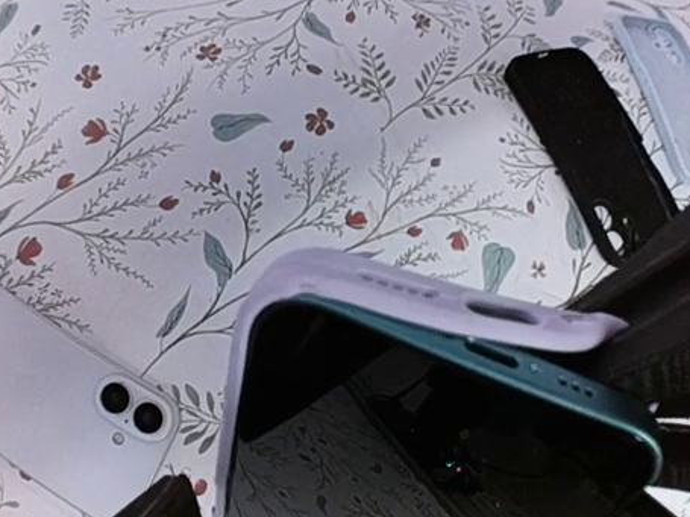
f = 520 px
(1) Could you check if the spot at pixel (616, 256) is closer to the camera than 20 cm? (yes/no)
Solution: No
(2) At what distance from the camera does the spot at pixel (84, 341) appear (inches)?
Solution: ~9.0 in
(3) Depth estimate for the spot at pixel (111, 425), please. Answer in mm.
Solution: ~213 mm
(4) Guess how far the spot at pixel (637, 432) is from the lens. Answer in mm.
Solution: ~64 mm
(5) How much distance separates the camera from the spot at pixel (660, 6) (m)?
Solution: ~0.370 m
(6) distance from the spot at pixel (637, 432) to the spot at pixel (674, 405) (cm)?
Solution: ~2.8 cm
